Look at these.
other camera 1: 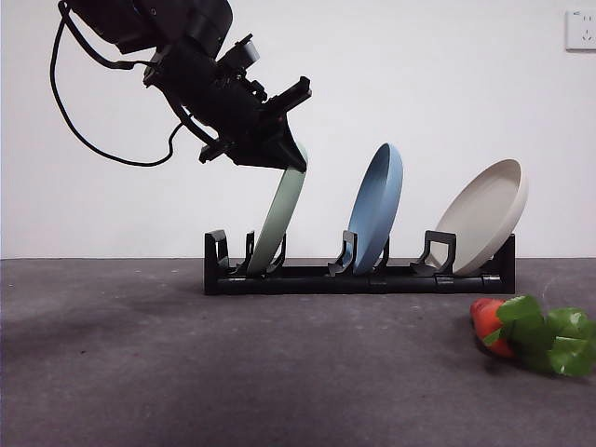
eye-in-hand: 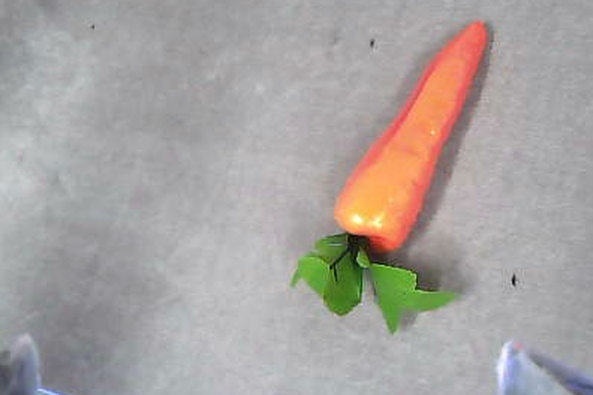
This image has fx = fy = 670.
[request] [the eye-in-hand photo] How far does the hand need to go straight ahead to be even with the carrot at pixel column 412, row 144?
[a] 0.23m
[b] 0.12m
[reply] [a]
